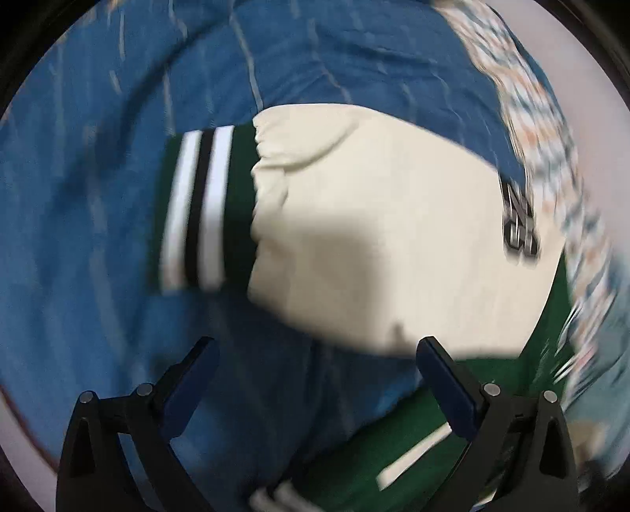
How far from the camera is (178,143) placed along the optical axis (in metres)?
0.108

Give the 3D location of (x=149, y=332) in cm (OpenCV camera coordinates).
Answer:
(-8.8, 3.4, 10.2)

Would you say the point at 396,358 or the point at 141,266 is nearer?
the point at 141,266

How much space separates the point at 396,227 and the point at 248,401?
0.442 feet

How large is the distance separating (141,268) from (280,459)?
139 mm

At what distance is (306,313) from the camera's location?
0.126m

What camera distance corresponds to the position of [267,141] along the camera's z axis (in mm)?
122

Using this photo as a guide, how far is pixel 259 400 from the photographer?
11.6cm

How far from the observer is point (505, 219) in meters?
0.186

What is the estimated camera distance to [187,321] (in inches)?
4.29

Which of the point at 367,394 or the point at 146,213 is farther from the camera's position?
the point at 367,394

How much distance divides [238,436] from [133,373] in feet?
0.228

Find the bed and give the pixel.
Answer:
[79, 197]

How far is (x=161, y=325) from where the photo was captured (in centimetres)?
10.4

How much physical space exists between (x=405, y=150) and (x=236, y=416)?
0.671ft

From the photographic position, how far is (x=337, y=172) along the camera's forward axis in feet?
0.446

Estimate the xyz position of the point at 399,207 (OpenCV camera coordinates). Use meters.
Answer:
(0.054, -0.039, 0.147)
